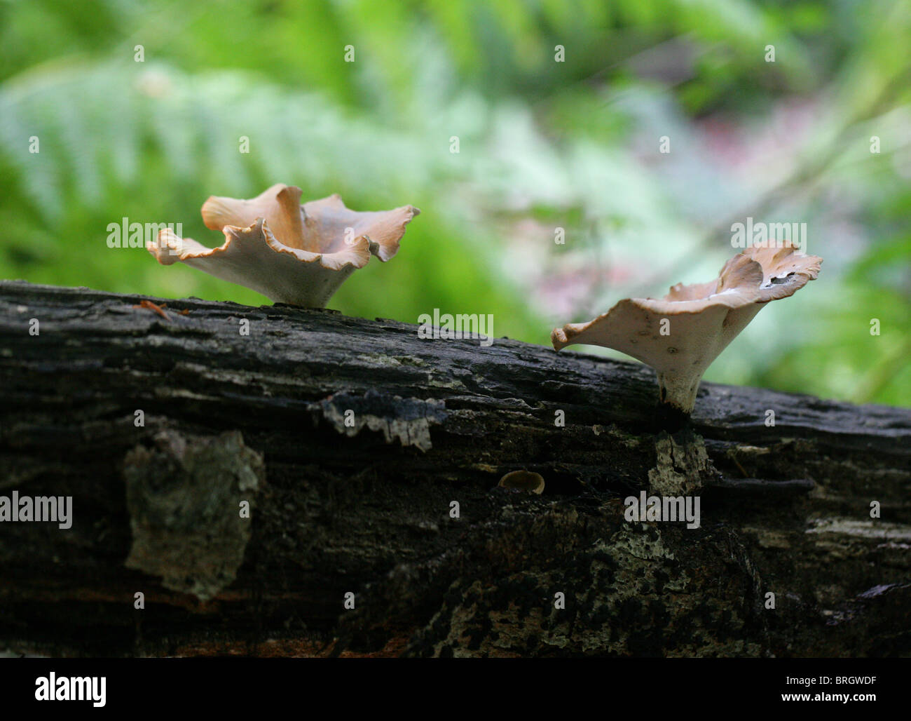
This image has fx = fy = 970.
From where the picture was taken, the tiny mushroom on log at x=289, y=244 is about 209 mm away.
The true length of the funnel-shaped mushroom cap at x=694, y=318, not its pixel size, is 53 mm.
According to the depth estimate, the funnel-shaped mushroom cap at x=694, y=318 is 179 mm from the camera.
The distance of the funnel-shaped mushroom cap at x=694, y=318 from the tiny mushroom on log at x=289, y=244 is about 87 mm.
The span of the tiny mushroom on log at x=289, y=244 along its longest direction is 53 mm.
